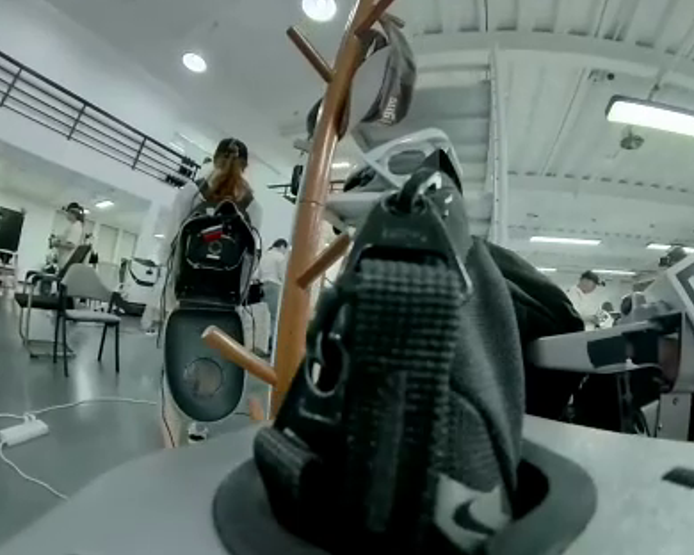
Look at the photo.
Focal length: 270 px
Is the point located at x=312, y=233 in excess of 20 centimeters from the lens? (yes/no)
yes

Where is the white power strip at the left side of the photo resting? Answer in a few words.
on the floor

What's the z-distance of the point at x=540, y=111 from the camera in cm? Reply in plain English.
The point at x=540, y=111 lies at roughly 169.8 centimeters from the camera.

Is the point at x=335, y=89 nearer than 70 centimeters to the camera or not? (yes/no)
yes

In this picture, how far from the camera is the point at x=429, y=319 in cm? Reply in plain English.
The point at x=429, y=319 is at a depth of 5.9 centimeters.

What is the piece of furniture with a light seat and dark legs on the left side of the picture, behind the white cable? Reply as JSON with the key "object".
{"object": "chair"}

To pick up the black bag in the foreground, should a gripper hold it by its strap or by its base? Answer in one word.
Strap

